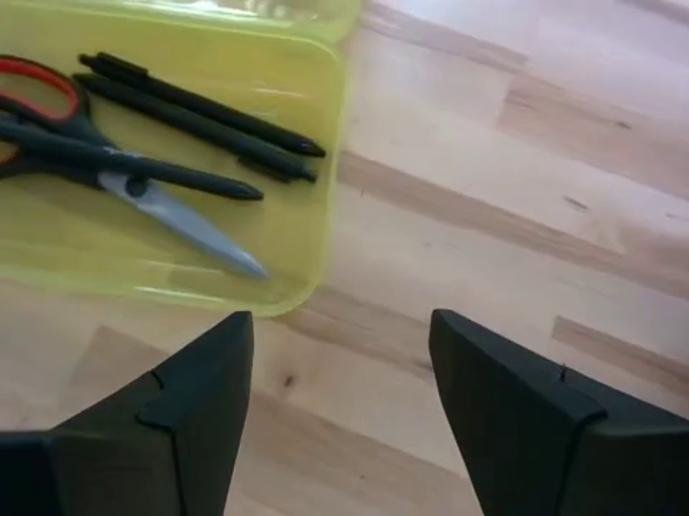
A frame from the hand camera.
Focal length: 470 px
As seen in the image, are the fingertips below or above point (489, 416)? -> Above.
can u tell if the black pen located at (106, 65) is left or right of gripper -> Left.
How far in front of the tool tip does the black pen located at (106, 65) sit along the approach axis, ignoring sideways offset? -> 7.0in.
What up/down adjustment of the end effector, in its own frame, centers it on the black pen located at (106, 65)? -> Up by 2.6in.
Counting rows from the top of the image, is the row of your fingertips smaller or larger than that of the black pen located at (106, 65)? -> Larger.
